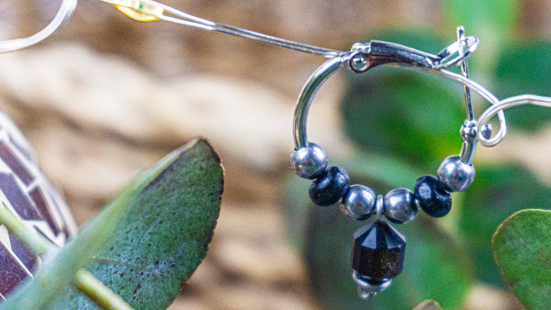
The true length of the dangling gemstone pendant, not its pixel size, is one centimetre.
